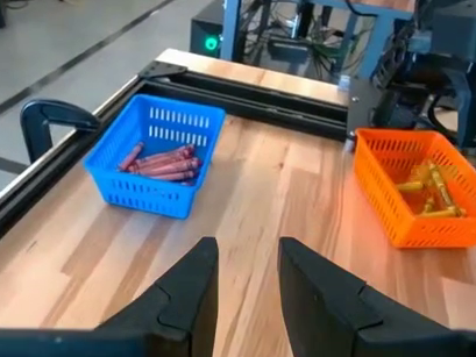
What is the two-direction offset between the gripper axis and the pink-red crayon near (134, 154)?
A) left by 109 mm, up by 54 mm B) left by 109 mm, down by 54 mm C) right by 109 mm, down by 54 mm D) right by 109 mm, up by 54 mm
B
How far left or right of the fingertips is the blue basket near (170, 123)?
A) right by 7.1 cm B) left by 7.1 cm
B
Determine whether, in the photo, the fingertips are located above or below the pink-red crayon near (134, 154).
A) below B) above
A
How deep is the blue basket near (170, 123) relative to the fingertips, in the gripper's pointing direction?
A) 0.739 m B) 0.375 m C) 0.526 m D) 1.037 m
B
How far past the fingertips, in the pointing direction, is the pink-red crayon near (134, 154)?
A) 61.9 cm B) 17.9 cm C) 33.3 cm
C
